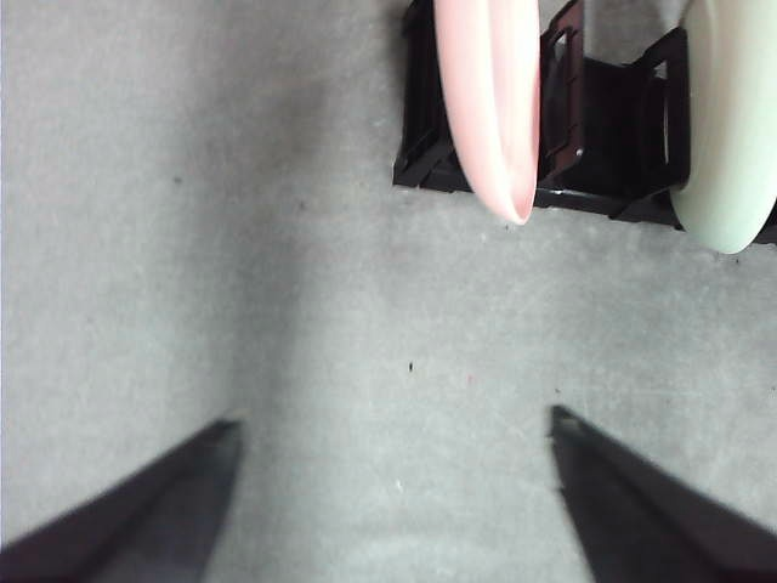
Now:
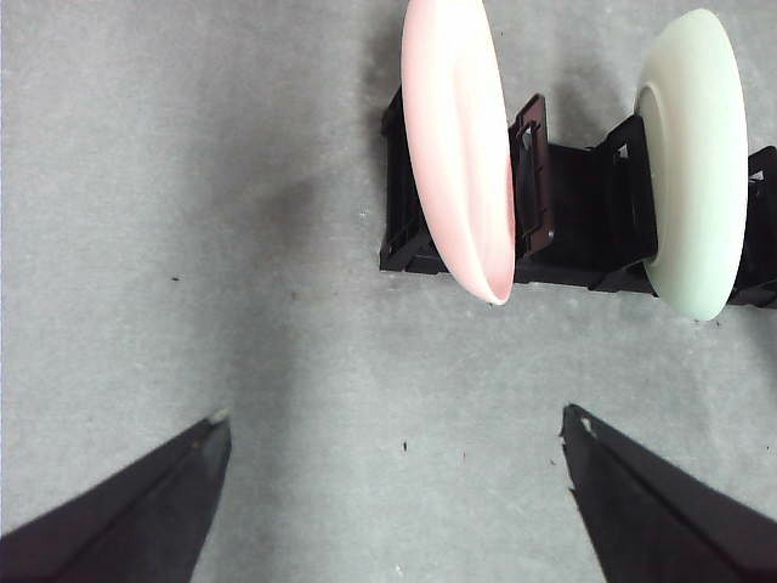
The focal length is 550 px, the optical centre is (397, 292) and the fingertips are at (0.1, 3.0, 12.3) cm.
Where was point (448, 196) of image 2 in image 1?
[474, 102]
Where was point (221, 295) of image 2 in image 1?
[226, 201]
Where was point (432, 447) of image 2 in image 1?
[438, 369]
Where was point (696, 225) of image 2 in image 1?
[736, 149]
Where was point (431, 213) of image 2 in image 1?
[455, 120]
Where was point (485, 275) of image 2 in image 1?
[508, 192]
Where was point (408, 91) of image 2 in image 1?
out of view
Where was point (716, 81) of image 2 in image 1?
out of view
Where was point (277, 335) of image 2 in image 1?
[283, 247]
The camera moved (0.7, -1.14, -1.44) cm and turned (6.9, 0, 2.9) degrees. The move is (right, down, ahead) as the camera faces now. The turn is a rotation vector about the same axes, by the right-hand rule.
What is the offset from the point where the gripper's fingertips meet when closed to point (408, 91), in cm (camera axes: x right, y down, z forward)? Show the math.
In image 1: out of view, so can't triangulate
Depth by eye ≈ 25.8 cm
Right of the camera = (x - centre x) · depth / focal length = (408 - 397) · 25.8 / 550 = 0.5 cm
Down from the camera = (y - centre y) · depth / focal length = (91 - 292) · 25.8 / 550 = -9.4 cm
Offset = (right, down, depth) - fingertips = (0.5, -9.4, 25.8) - (0.1, 3.0, 12.3) = (0.4, -12.4, 13.5) cm
Between the fingers? no
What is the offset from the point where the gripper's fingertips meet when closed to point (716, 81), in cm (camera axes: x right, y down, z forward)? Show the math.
In image 1: out of view, so can't triangulate
Depth by eye ≈ 28.6 cm
Right of the camera = (x - centre x) · depth / focal length = (716 - 397) · 28.6 / 550 = 16.6 cm
Down from the camera = (y - centre y) · depth / focal length = (81 - 292) · 28.6 / 550 = -11.0 cm
Offset = (right, down, depth) - fingertips = (16.6, -11.0, 28.6) - (0.1, 3.0, 12.3) = (16.5, -14.0, 16.3) cm
Between the fingers? no
